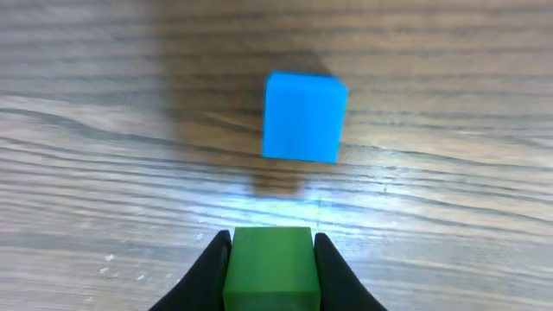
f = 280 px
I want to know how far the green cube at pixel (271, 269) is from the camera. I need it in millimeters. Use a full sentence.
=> In camera coordinates, the green cube at pixel (271, 269) has a depth of 76 millimeters.
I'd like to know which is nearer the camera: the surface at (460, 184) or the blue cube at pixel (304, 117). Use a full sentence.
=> Of the surface at (460, 184) and the blue cube at pixel (304, 117), nearest the camera position is the blue cube at pixel (304, 117).
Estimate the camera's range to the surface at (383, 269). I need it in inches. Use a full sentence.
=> From the viewpoint of this photo, the surface at (383, 269) is 6.0 inches away.
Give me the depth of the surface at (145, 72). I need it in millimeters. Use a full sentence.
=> The camera is separated from the surface at (145, 72) by 119 millimeters.
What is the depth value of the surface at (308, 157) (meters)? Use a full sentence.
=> From the viewpoint of this photo, the surface at (308, 157) is 0.102 meters away.
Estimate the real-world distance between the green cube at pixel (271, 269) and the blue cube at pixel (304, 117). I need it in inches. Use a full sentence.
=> The blue cube at pixel (304, 117) lies at a distance from the green cube at pixel (271, 269) of about 2.0 inches.
